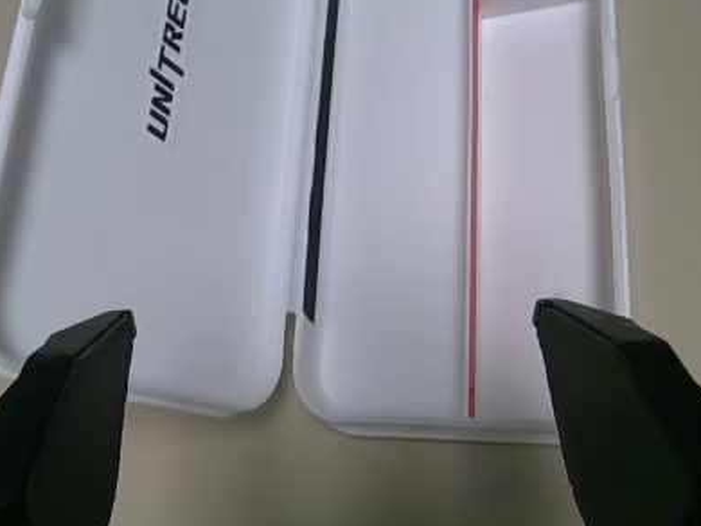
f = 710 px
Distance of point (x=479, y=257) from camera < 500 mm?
yes
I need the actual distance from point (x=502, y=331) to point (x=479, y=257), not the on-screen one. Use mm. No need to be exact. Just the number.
22
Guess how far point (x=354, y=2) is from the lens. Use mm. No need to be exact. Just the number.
246
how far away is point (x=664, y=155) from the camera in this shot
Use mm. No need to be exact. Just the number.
202
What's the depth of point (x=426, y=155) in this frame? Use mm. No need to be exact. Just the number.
219
